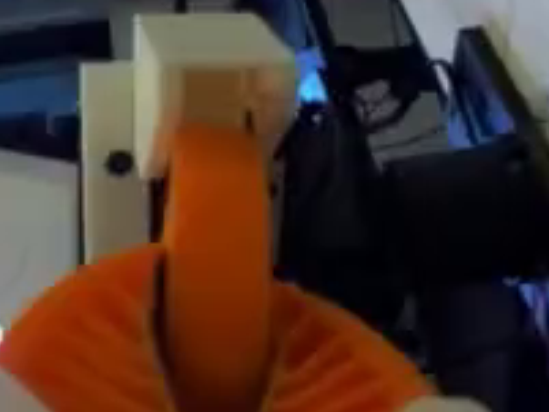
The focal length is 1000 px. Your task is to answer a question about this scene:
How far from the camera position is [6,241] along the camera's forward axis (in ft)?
1.00

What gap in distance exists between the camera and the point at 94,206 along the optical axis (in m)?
0.27

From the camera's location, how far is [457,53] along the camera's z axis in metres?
0.54

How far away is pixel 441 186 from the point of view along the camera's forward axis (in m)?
0.47
